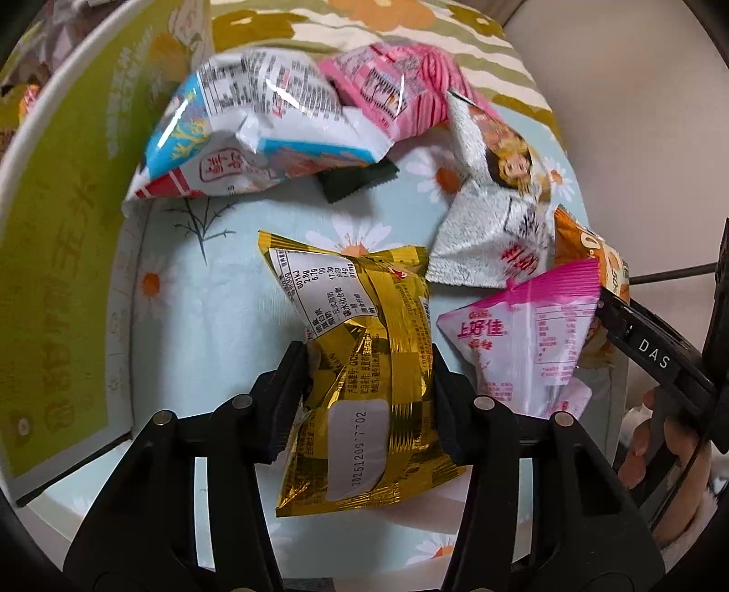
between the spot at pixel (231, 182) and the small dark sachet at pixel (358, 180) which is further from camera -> The small dark sachet at pixel (358, 180)
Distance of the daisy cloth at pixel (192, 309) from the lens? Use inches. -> 5.5 inches
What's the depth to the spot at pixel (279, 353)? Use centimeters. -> 14.8 centimeters
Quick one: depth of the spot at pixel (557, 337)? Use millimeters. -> 115 millimeters
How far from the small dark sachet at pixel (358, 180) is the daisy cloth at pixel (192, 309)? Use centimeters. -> 13.0 centimeters
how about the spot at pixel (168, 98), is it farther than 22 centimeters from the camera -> No
